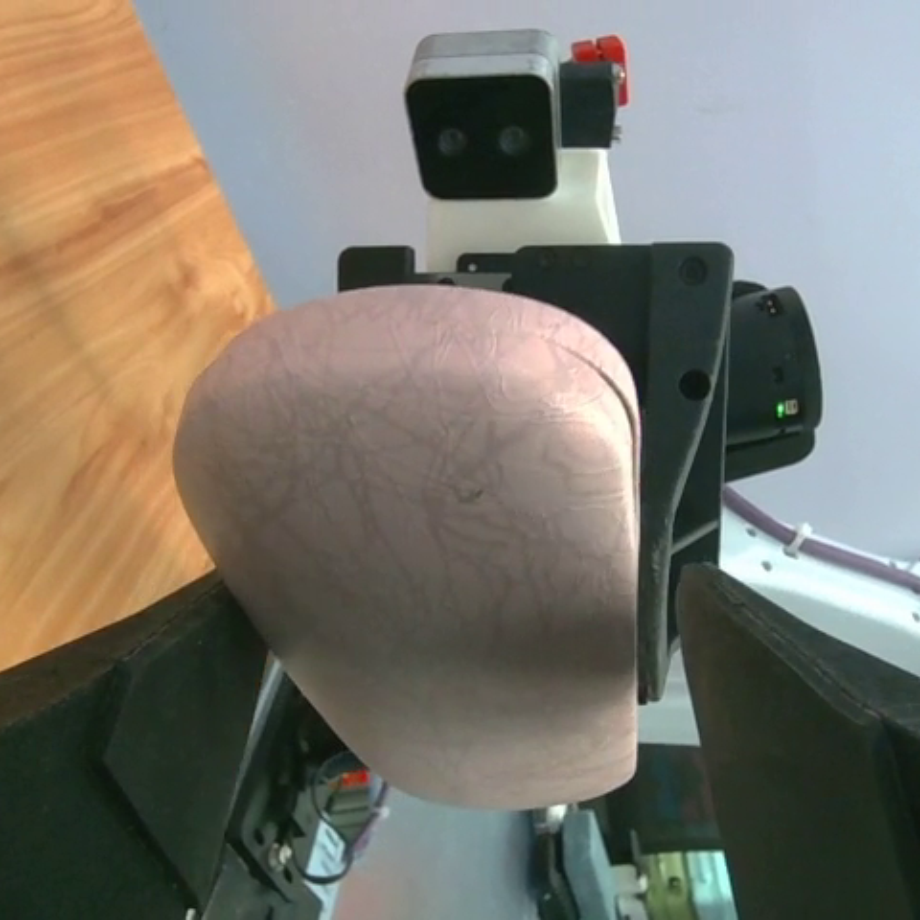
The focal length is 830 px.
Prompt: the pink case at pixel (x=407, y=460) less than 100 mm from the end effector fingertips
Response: Yes.

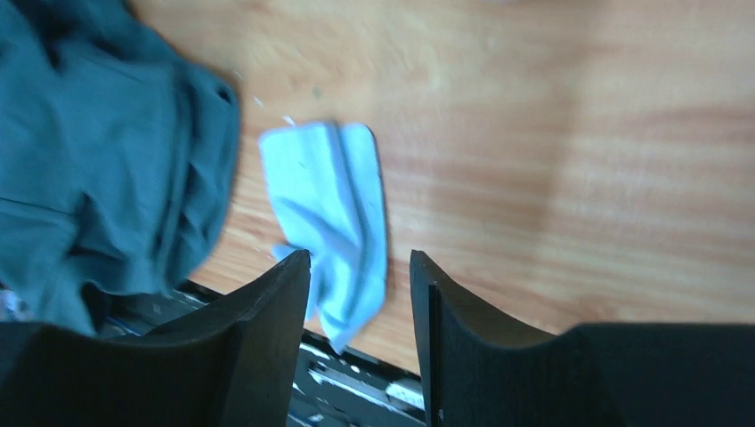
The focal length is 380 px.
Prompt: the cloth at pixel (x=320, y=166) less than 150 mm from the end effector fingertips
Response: Yes.

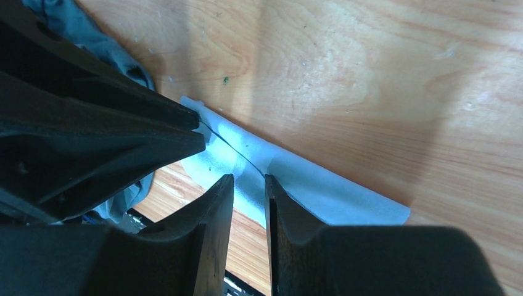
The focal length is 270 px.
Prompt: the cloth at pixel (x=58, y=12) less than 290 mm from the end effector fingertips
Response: Yes.

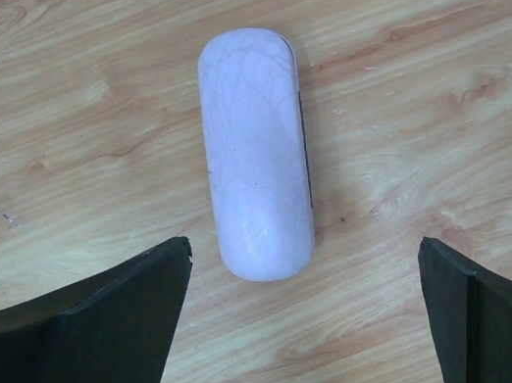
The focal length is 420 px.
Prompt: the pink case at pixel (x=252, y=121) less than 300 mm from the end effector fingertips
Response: Yes.

